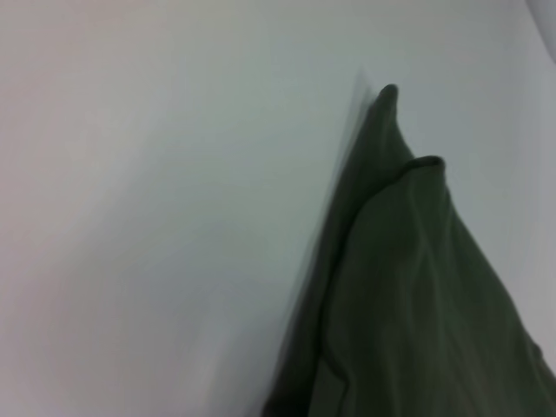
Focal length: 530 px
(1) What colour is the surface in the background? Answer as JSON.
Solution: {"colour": "light grey"}
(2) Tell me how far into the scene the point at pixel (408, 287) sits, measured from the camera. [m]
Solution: 0.228
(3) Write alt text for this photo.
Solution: A folded piece of dark green fabric lies on a plain, pale surface.
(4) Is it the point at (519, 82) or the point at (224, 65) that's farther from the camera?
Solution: point at (519, 82)
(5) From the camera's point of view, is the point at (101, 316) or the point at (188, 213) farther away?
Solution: point at (188, 213)
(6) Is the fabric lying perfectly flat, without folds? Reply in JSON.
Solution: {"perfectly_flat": false, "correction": "The fabric has visible folds."}
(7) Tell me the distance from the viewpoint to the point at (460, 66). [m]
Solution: 0.469
